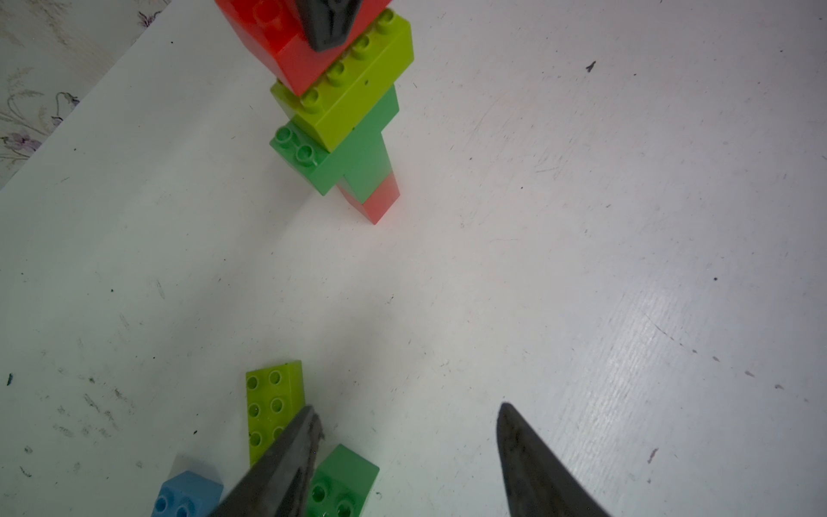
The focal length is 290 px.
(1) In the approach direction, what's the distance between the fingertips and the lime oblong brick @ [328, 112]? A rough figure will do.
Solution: 75 millimeters
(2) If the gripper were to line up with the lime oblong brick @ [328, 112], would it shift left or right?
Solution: left
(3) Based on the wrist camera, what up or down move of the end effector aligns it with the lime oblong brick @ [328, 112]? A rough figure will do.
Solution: 83 millimeters up
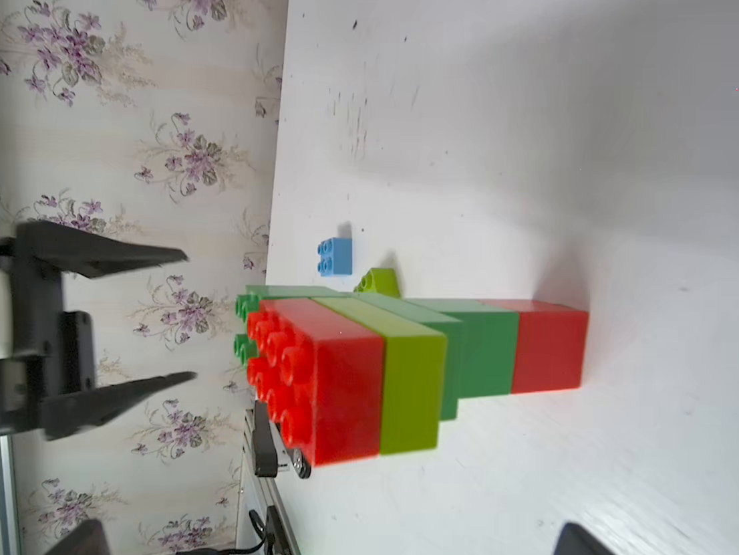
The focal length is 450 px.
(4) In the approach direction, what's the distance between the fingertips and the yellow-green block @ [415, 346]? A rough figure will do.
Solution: 43 millimeters
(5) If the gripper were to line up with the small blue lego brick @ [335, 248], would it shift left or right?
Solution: right
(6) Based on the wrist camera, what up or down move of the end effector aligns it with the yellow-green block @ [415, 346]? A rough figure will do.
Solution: 20 millimeters up
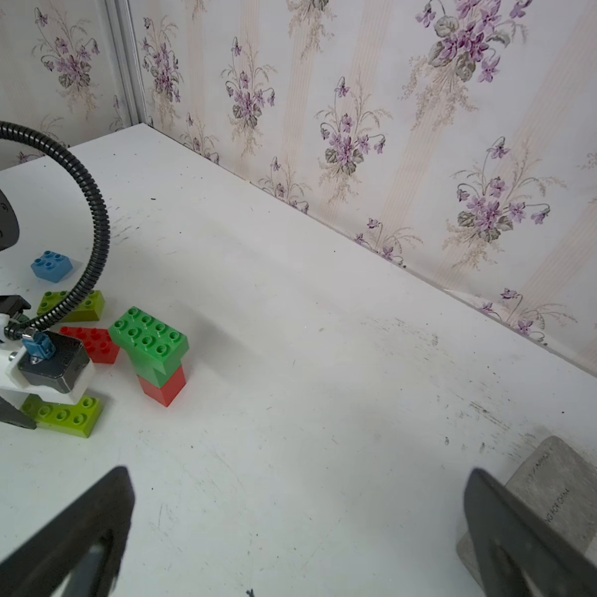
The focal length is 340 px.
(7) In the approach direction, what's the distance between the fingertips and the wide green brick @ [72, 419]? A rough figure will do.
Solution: 174 millimeters
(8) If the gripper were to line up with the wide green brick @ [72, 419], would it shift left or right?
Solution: left
